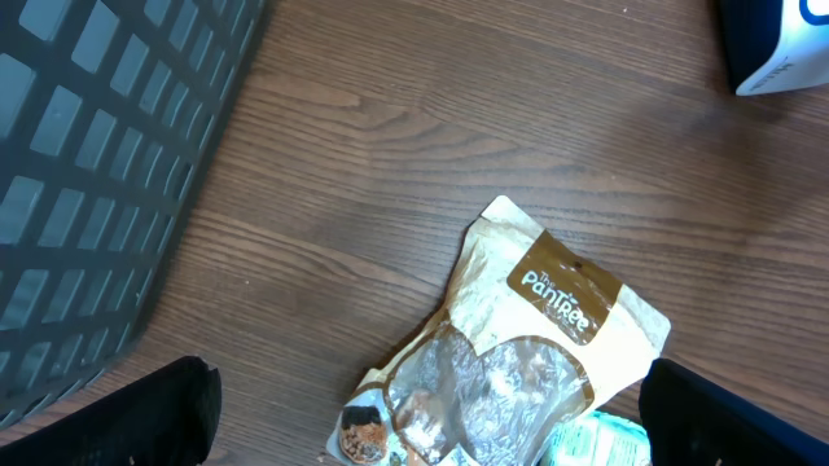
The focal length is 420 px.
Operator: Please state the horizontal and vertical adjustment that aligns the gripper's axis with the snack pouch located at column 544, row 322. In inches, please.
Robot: Move 3.5 in right and 4.3 in down.
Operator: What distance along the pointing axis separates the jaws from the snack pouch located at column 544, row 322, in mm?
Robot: It's 160 mm.
